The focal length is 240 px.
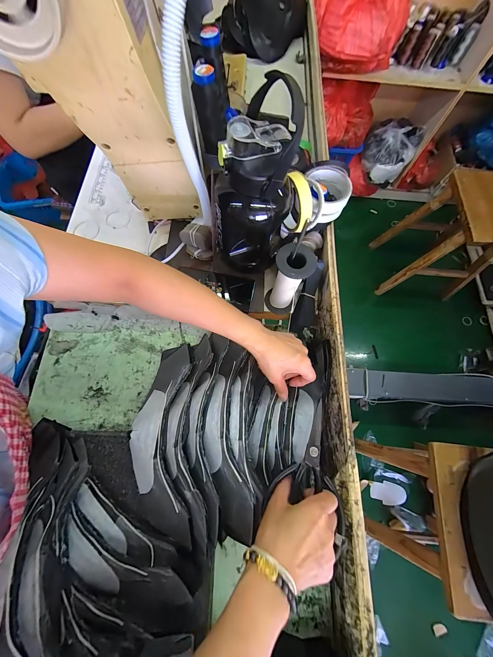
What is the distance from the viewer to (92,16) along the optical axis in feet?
0.77

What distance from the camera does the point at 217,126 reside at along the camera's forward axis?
399 millimetres

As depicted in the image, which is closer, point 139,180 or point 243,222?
point 243,222

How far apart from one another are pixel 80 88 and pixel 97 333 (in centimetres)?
36.3

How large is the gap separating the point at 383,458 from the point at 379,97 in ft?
6.63

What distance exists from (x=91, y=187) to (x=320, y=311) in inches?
22.57

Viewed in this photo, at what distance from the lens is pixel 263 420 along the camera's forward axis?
1.261 feet

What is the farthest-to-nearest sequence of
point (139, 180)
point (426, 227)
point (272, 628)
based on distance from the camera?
point (426, 227)
point (139, 180)
point (272, 628)

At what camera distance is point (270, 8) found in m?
0.74

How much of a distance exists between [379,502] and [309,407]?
1022 mm

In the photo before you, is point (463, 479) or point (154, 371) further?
point (463, 479)

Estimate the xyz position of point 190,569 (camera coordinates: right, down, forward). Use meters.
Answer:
(-0.076, 0.328, 0.330)

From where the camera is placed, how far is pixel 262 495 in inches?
12.45

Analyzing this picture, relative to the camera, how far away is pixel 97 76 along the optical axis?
0.28 m

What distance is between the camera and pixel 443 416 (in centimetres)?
136.1

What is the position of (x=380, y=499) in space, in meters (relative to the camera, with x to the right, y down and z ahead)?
(0.588, 0.745, 1.060)

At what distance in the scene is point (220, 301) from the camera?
0.34 meters

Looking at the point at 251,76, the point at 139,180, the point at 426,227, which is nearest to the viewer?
the point at 139,180

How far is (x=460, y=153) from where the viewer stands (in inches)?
56.46

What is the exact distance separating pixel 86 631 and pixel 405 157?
2012mm

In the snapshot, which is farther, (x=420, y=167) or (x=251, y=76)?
(x=420, y=167)

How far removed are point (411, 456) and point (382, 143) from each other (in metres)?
1.58

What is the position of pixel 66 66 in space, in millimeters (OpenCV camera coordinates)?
(-202, -295, 273)
